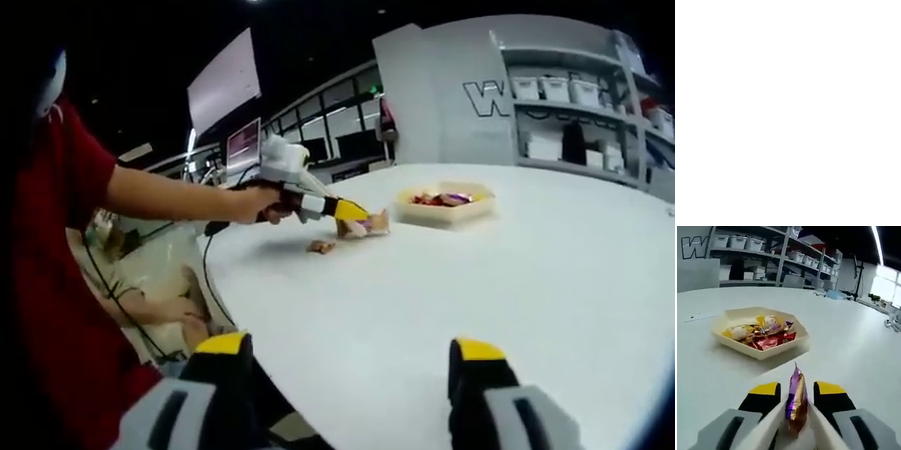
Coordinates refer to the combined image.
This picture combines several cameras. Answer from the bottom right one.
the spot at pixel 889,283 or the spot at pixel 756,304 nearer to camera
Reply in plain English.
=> The spot at pixel 756,304 is closer to the camera.
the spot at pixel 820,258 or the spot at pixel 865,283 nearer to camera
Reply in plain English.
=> The spot at pixel 820,258 is closer to the camera.
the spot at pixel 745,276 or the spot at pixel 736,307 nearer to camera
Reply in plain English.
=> The spot at pixel 736,307 is closer to the camera.
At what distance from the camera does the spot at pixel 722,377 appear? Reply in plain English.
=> The depth is 0.15 metres.
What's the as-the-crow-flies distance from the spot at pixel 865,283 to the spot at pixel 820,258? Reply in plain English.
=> roughly 2.68 metres
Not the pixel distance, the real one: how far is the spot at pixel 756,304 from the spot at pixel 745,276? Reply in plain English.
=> About 2.02 metres.
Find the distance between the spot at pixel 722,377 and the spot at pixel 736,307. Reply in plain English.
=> Roughly 0.33 metres in a straight line.
